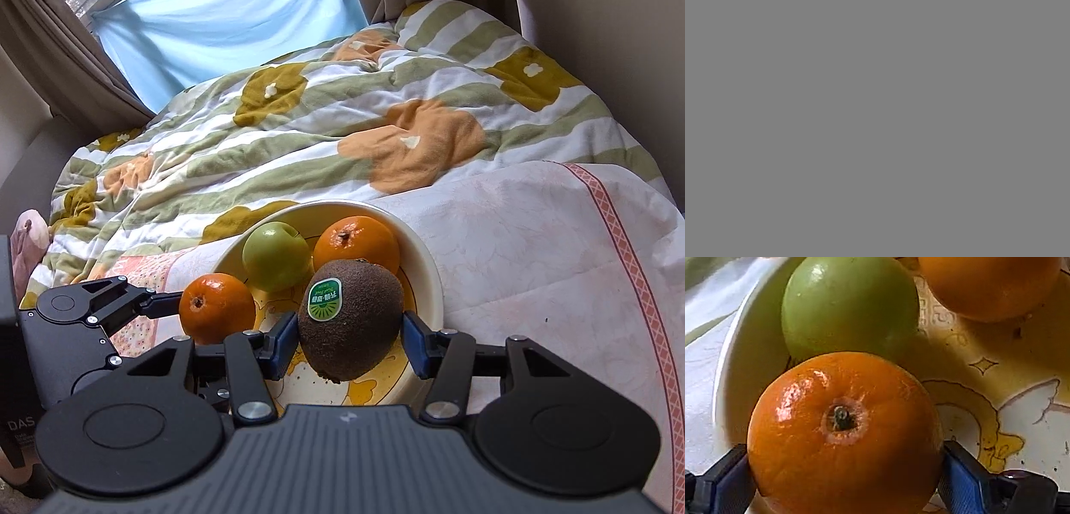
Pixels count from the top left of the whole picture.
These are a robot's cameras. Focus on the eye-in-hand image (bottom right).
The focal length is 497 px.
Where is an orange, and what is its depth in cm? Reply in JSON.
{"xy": [846, 445], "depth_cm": 12.3}
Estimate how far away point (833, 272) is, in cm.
18.5
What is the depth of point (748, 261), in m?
0.52
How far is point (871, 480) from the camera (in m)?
0.12
